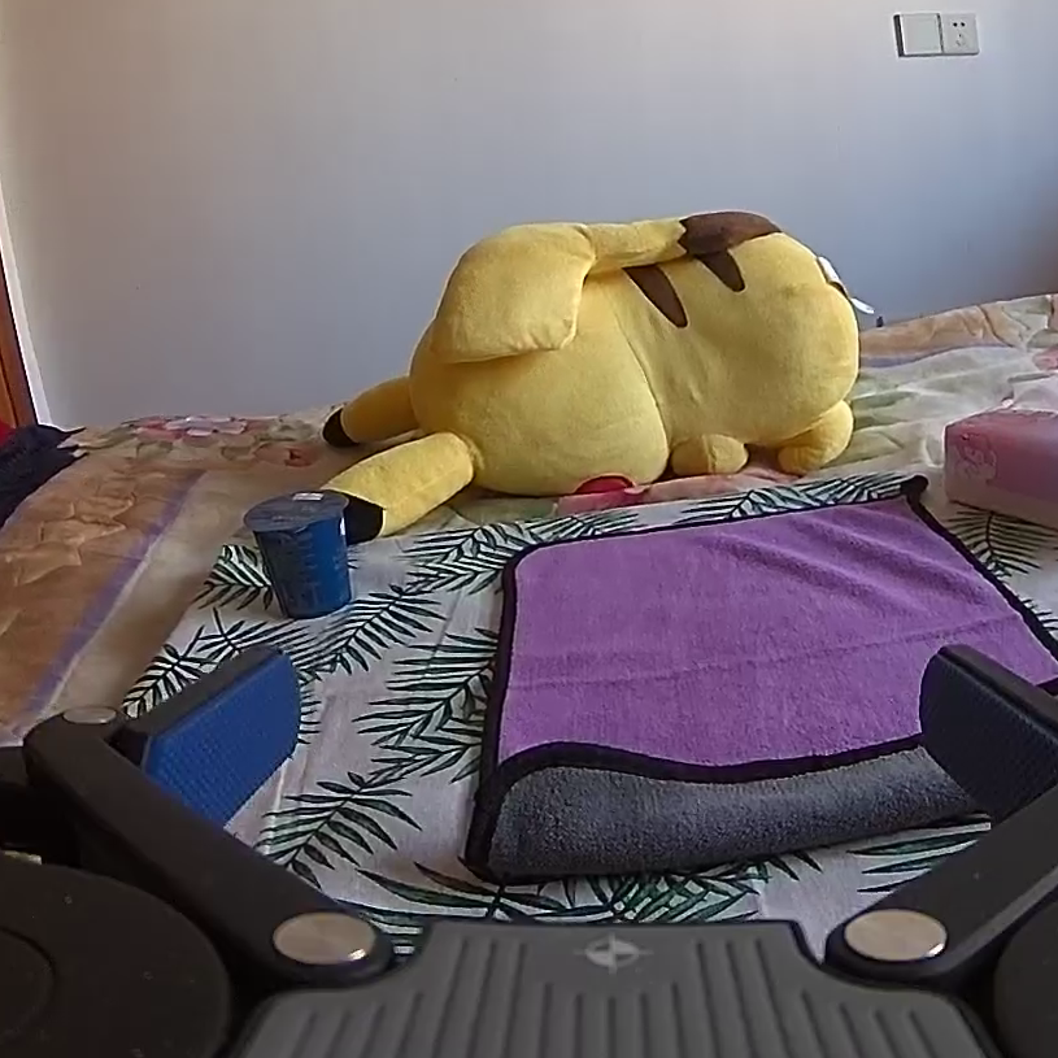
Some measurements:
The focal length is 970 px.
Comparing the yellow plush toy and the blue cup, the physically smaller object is the blue cup.
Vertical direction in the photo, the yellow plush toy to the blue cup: down.
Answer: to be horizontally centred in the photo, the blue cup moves right.
